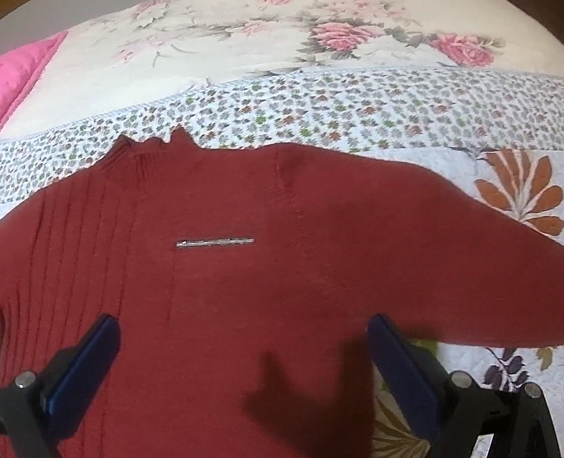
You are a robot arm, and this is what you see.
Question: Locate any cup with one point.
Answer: no cup in this image

Question: Please give distance of the spot at pixel (x=238, y=401) from the spot at pixel (x=202, y=196). In inches, please. Leave out the unit.
Answer: 8.3

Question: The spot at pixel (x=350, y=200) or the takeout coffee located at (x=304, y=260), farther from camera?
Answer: no takeout coffee in view

Question: Does the photo show a quilt?
Answer: yes

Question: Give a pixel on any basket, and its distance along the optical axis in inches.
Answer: not in this picture

